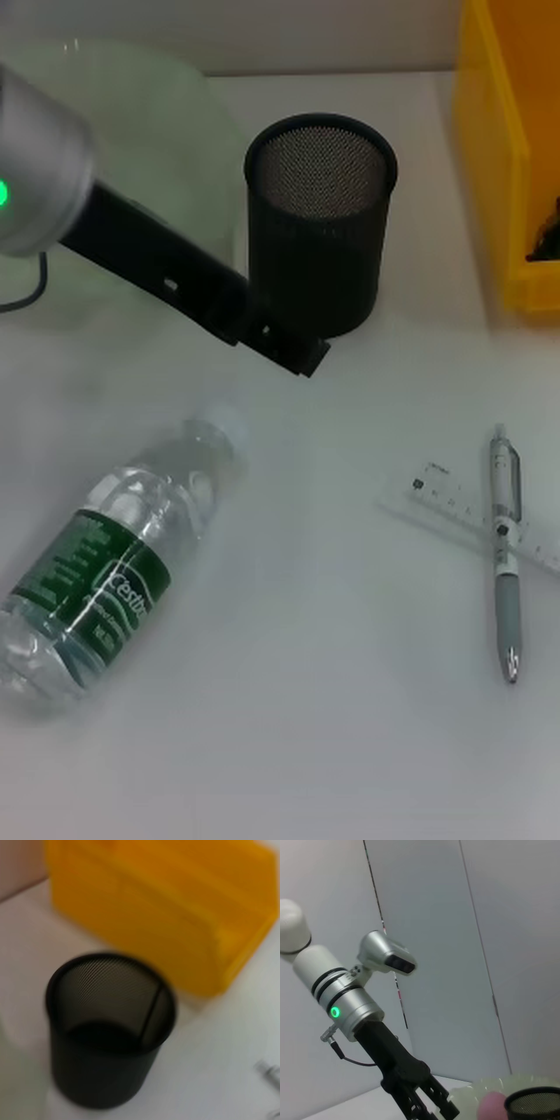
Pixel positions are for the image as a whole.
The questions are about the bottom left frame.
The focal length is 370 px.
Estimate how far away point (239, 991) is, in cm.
41.1
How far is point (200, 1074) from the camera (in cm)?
33.6
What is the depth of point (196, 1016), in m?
0.375
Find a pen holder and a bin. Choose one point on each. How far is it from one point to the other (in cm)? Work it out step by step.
Pen holder: pixel (108, 1029), depth ~ 32.8 cm
Bin: pixel (163, 907), depth ~ 31.1 cm
Offset in the image plane ~ 11.5 cm
Depth offset = 32.8 - 31.1 = 1.7 cm
Distance = sqrt(offset in the image plane**2 + depth offset**2) = sqrt(11.5**2 + 1.7**2) = 11.6 cm
